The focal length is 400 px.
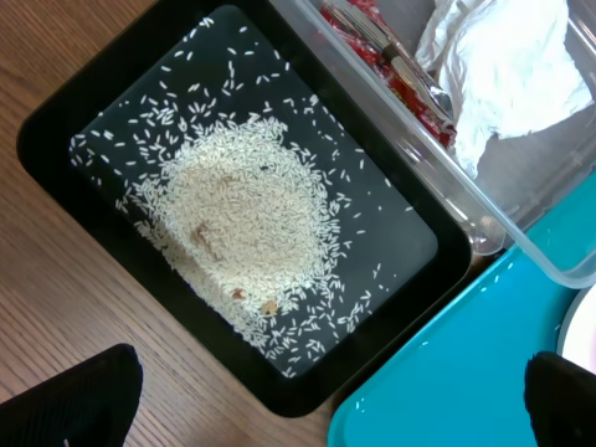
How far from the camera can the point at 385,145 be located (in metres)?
0.289

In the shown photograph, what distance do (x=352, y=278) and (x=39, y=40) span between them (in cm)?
28.7

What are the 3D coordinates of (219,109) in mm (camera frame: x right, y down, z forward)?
(-57, -84, 303)

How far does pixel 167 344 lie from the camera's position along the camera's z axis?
0.326 meters

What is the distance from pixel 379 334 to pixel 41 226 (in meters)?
0.268

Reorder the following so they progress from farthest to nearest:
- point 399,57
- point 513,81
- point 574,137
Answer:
point 574,137
point 513,81
point 399,57

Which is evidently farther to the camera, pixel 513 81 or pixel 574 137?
pixel 574 137

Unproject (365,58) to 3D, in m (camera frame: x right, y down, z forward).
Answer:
(0.046, -0.111, 0.268)

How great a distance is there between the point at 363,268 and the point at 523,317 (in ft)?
0.466

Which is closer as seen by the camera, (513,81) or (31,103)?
(513,81)

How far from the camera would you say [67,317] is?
12.81 inches

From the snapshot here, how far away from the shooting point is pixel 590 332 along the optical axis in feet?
1.025

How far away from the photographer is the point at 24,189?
316mm

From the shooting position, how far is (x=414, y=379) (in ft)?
1.062

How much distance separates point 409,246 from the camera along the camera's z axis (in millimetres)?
313

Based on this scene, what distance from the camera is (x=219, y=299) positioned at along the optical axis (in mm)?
319

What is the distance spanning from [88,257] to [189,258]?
0.250 ft
